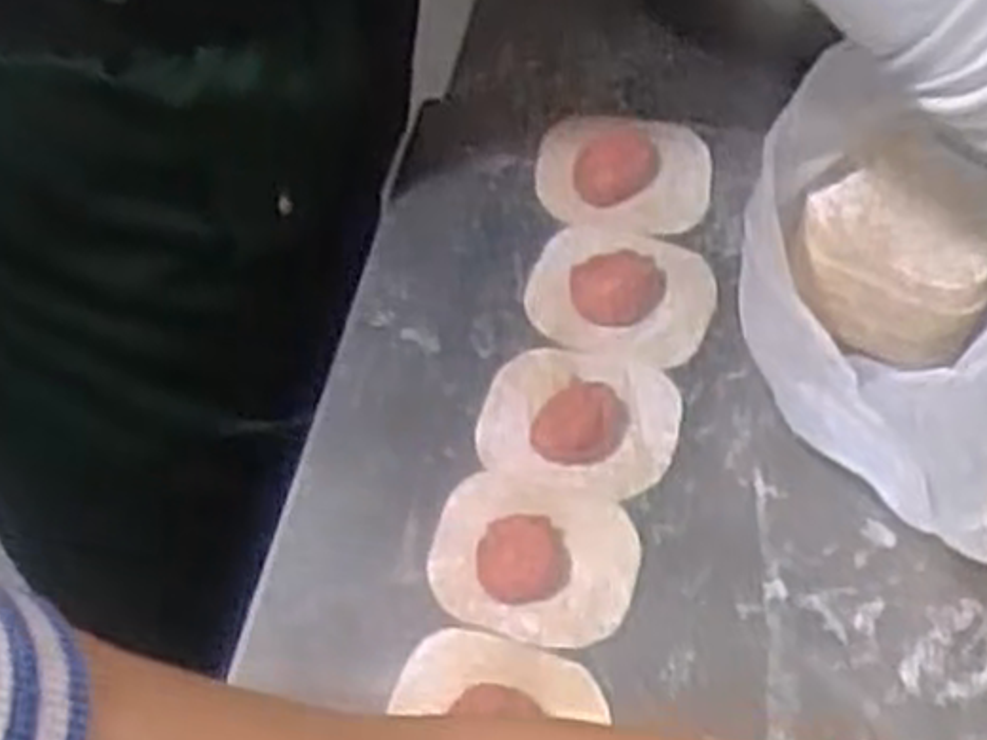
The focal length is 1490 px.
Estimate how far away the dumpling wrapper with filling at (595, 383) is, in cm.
65.3
